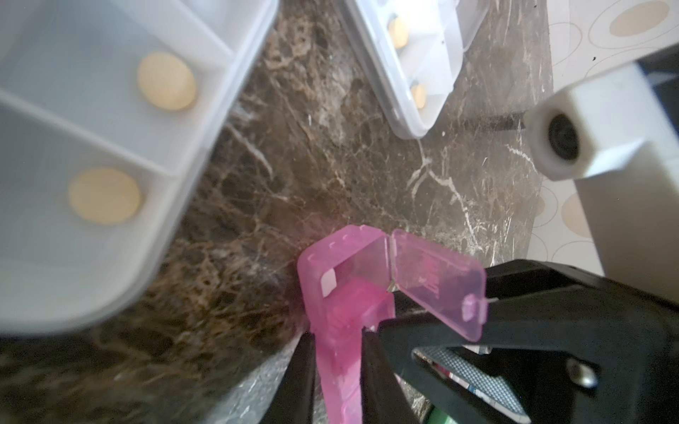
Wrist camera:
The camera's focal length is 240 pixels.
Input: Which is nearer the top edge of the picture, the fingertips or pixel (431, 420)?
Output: the fingertips
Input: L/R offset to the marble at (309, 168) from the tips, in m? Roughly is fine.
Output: left 0.01 m
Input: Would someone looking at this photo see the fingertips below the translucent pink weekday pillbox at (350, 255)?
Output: yes
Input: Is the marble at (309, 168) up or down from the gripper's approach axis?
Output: up
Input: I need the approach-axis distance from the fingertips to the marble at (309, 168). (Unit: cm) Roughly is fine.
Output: around 3 cm
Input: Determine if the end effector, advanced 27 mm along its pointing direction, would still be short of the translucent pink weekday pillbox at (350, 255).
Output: no
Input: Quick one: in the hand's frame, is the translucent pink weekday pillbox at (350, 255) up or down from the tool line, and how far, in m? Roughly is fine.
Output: up 0.03 m
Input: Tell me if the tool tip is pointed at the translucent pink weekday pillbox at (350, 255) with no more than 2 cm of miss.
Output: no
